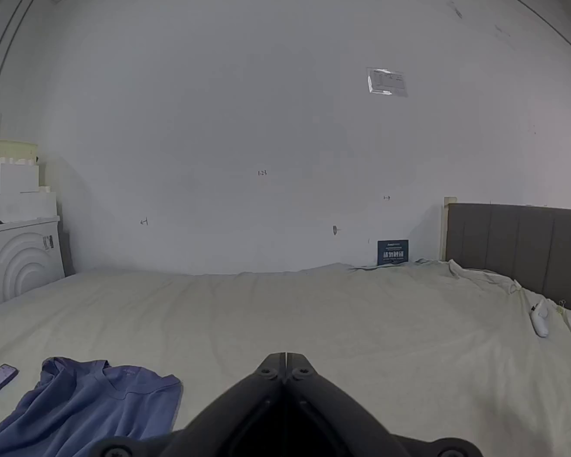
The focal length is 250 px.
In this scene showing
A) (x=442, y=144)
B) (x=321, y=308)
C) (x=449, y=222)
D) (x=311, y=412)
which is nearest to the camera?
(x=311, y=412)

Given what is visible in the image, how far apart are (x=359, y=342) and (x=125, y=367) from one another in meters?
0.474

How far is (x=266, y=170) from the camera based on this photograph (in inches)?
45.10

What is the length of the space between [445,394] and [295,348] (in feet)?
0.997

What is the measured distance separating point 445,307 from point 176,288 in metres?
0.912

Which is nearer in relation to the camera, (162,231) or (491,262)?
(491,262)

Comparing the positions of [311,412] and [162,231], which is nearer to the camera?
[311,412]

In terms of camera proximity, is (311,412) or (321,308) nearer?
(311,412)

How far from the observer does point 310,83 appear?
3.623 feet

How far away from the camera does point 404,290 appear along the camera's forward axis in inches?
28.77

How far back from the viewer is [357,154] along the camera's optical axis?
3.743 ft

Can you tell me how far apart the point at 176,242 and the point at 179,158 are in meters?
0.429

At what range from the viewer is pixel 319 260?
1.179 meters

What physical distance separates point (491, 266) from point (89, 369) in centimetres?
125.1

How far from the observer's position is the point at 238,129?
3.696 feet

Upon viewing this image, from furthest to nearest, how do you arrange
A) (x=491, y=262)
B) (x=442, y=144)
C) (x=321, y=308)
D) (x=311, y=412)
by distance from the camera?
(x=442, y=144), (x=491, y=262), (x=321, y=308), (x=311, y=412)

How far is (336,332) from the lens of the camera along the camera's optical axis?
1.713 ft

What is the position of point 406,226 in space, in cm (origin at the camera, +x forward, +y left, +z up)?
(117.0, -62.2, 1.8)

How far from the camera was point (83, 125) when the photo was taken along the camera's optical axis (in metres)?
1.104

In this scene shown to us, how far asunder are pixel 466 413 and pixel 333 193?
1030 mm

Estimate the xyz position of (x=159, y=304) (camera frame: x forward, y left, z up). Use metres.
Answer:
(0.692, 0.402, -0.236)

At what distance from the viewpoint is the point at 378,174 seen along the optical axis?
1.150 m

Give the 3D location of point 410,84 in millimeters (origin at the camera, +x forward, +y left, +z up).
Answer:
(1096, -676, 805)
